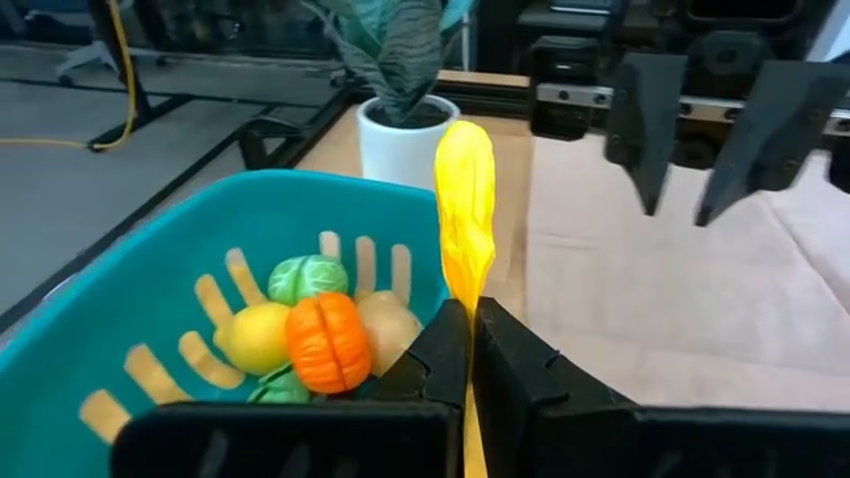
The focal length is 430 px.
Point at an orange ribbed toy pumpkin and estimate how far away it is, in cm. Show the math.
Location: (326, 332)
Edge pixels: (317, 296), (338, 392)
Size in the image = √((338 − 317)² + (392 − 296)²) = 98 px
Real size ≈ 4.8 cm
Depth = focal length × real size / size in the image = 430 × 4.8 / 98 = 21.1 cm
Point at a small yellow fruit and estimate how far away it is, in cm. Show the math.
Location: (253, 339)
Edge pixels: (251, 306), (251, 373)
Size in the image = 373 − 306 = 67 px
Real size ≈ 3.8 cm
Depth = focal length × real size / size in the image = 430 × 3.8 / 67 = 24.4 cm
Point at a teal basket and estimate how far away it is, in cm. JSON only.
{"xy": [128, 306], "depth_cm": 20.5}
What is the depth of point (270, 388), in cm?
22.7
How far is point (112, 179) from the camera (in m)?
2.019
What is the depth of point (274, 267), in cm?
29.6
